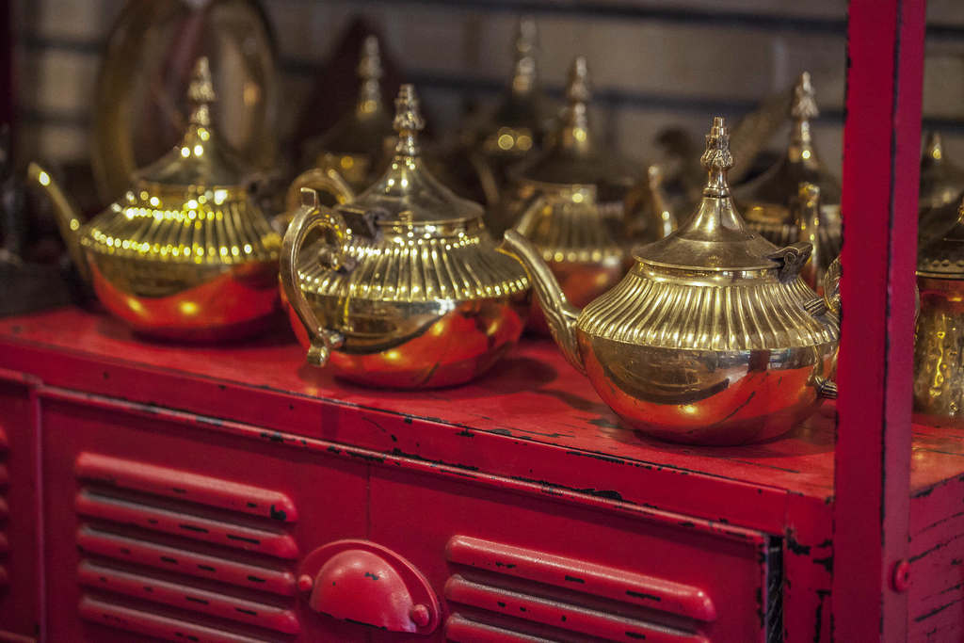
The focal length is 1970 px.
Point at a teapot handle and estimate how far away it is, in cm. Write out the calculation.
Pixel: (289, 269)
Edge pixels: (309, 188), (313, 363)
Size in the image = sqrt((313 - 309)^2 + (363 - 188)^2) = 175 px
Actual size ≈ 10.5 cm
Distance = focal length * actual size / size in the image = 1970 * 10.5 / 175 = 118.2 cm
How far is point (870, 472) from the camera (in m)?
1.02
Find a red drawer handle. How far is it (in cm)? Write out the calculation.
Pixel: (368, 587)
Edge pixels: (301, 564), (439, 614)
Size in the image = sqrt((439 - 301)^2 + (614 - 564)^2) = 147 px
Actual size ≈ 8.8 cm
Distance = focal length * actual size / size in the image = 1970 * 8.8 / 147 = 117.9 cm
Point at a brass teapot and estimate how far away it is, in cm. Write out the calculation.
Pixel: (701, 326)
Edge pixels: (503, 248), (832, 358)
Size in the image = sqrt((832 - 503)^2 + (358 - 248)^2) = 347 px
Actual size ≈ 19.3 cm
Distance = focal length * actual size / size in the image = 1970 * 19.3 / 347 = 109.6 cm
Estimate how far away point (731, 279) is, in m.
1.09
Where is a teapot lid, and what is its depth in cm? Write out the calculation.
Pixel: (714, 225)
Edge pixels: (706, 269), (723, 120)
Size in the image = sqrt((723 - 706)^2 + (269 - 120)^2) = 150 px
Actual size ≈ 8.4 cm
Distance = focal length * actual size / size in the image = 1970 * 8.4 / 150 = 110.3 cm
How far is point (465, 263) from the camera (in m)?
1.20
